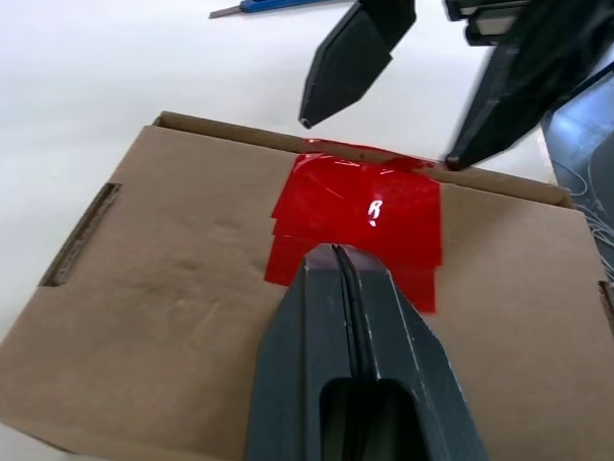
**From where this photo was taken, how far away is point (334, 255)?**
8.8 centimeters.

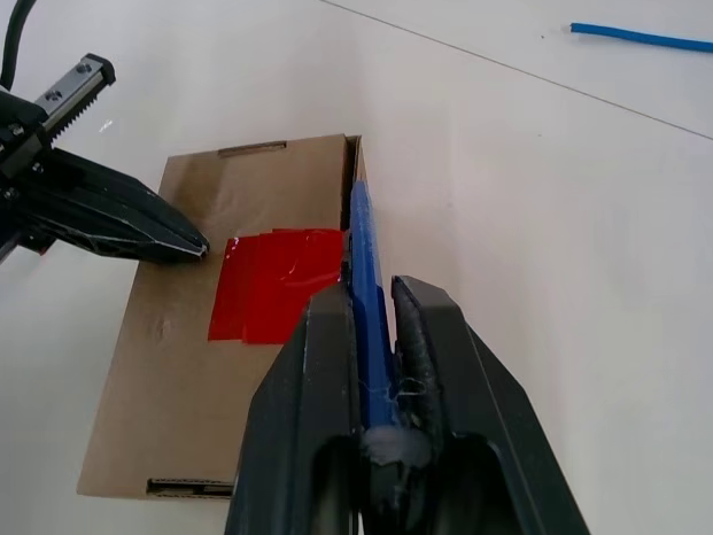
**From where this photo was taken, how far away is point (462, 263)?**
23.2 centimeters.

